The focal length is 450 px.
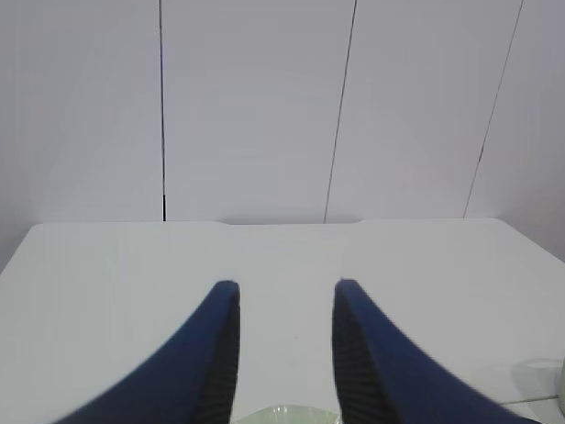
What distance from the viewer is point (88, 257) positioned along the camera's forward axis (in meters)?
0.848

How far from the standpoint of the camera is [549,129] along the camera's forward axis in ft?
3.505

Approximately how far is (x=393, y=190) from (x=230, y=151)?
40.0 centimetres

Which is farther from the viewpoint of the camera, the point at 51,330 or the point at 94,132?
the point at 94,132

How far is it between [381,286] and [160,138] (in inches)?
20.42

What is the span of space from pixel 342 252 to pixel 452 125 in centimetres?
38.5

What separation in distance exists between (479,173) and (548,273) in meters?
0.274

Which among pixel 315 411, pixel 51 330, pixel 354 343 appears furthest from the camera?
pixel 51 330

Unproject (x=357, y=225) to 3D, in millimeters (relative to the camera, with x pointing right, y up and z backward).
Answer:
(177, -31, -1069)

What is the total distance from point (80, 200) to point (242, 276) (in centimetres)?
38.8

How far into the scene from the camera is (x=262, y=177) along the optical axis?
988mm

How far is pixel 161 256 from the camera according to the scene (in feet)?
2.856

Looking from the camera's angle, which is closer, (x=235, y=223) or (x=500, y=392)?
(x=500, y=392)

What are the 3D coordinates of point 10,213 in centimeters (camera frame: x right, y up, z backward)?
(-55.2, -0.2, -92.0)

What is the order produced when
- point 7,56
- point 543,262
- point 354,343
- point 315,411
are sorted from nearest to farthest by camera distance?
point 354,343, point 315,411, point 7,56, point 543,262

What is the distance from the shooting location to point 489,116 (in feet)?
3.350

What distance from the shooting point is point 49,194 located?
3.008 feet

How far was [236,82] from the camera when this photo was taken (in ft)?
2.878

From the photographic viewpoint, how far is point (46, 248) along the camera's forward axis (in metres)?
0.864

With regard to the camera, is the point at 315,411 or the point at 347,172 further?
the point at 347,172

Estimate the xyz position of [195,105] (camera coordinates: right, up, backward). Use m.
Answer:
(-0.171, 0.211, -0.883)

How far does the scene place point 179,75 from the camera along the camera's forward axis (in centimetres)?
85.2

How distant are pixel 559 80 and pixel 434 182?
347mm
